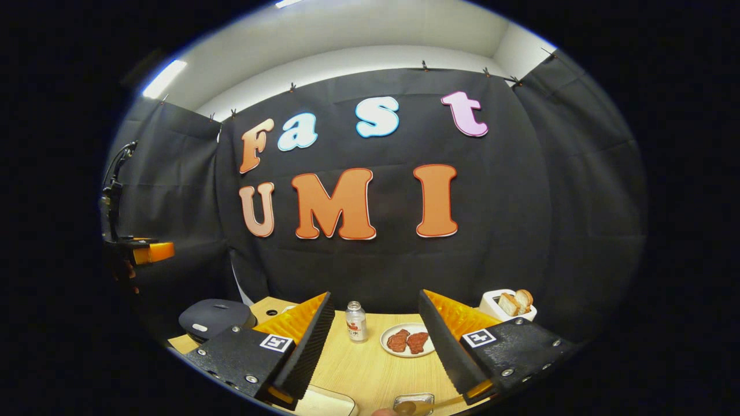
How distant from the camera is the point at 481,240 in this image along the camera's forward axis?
0.639 m

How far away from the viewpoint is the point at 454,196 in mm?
659

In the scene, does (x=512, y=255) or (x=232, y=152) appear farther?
(x=232, y=152)

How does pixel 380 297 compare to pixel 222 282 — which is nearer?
pixel 380 297

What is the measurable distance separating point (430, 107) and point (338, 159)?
1.563 feet

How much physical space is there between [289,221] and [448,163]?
0.732 metres

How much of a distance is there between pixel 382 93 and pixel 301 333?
3.006 ft

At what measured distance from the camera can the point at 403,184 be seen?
27.15 inches

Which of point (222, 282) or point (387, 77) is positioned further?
point (222, 282)

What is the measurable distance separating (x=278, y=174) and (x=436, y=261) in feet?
2.666

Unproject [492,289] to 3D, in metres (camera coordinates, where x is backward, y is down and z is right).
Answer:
(-0.626, 0.387, 0.534)

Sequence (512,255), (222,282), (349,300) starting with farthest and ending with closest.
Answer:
(222,282) → (349,300) → (512,255)

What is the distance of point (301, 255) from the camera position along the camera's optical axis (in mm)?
798

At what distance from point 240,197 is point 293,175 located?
1.350ft

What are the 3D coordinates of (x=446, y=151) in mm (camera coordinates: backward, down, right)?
(-655, -271, 294)

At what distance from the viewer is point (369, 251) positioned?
73.3cm

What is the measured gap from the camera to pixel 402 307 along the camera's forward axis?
2.338 feet

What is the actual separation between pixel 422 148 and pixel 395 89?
1.170 feet

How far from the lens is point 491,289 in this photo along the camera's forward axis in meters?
0.628

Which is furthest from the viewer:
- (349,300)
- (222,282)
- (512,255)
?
(222,282)

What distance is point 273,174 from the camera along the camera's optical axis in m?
0.782

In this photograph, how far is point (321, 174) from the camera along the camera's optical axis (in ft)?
2.436

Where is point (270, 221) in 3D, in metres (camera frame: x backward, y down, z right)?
(-0.804, 0.047, -0.482)
